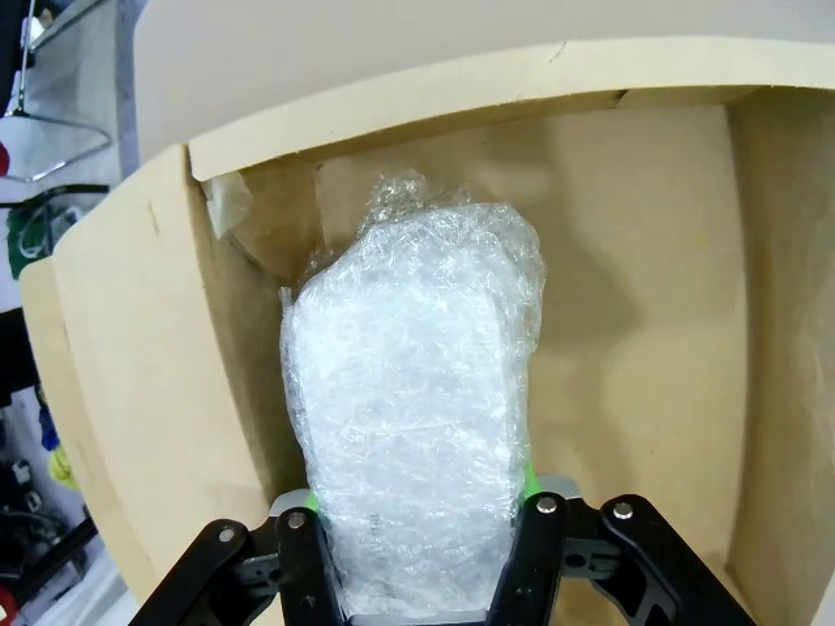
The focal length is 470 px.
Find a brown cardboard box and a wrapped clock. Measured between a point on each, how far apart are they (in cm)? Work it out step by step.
Brown cardboard box: at (651, 260), depth ≈ 17.5 cm
Wrapped clock: at (419, 419), depth ≈ 10.3 cm
Gap across the image ≈ 10.4 cm
Depth gap = 17.5 - 10.3 = 7.2 cm
Straight-line distance = √(gap across the image² + depth gap²) = √(10.4² + 7.2²) = 12.6 cm
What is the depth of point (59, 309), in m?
0.193
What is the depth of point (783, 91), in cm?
11.3
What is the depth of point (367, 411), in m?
0.104
